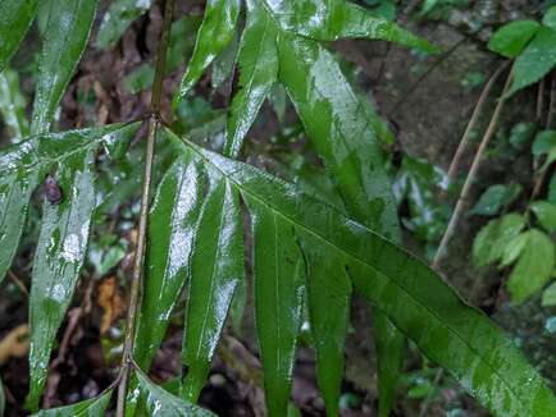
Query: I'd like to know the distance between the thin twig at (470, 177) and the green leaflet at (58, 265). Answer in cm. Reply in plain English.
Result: The straight-line distance between the thin twig at (470, 177) and the green leaflet at (58, 265) is 28.5 centimeters.
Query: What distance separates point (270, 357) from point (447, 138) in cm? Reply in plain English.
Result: The straight-line distance between point (270, 357) and point (447, 138) is 27.6 centimeters.
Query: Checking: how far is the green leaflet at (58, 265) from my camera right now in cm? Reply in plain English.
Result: From the lens, the green leaflet at (58, 265) is about 33.7 centimeters away.
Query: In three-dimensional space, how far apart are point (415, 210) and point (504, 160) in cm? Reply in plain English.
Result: The distance from point (415, 210) to point (504, 160) is 5.2 centimeters.
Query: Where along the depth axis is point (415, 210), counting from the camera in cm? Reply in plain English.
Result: From the lens, point (415, 210) is about 55.3 centimeters away.
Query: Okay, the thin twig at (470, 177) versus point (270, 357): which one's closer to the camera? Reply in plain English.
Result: Checking the thin twig at (470, 177) against point (270, 357), the one with less depth is point (270, 357).
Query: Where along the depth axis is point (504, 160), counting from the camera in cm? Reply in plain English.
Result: Point (504, 160) lies at roughly 55.1 centimeters from the camera.
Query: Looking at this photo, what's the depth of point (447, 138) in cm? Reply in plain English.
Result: The picture puts point (447, 138) at a depth of 56.5 centimeters.
